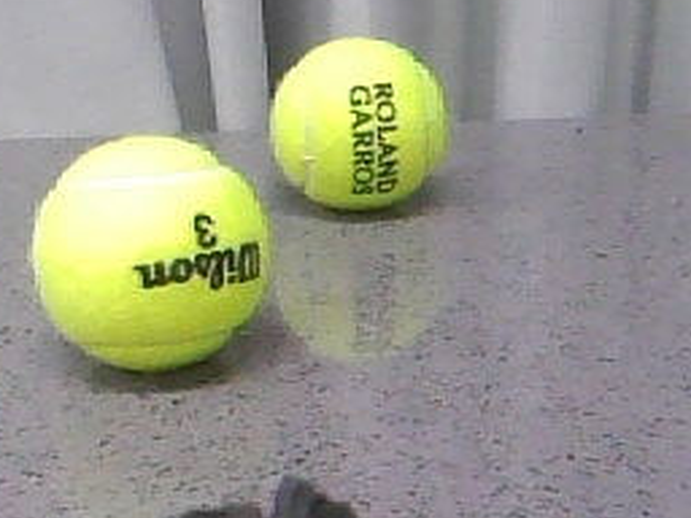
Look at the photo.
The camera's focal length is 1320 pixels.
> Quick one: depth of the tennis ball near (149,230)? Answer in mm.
357 mm
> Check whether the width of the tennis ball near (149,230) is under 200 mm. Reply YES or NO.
YES
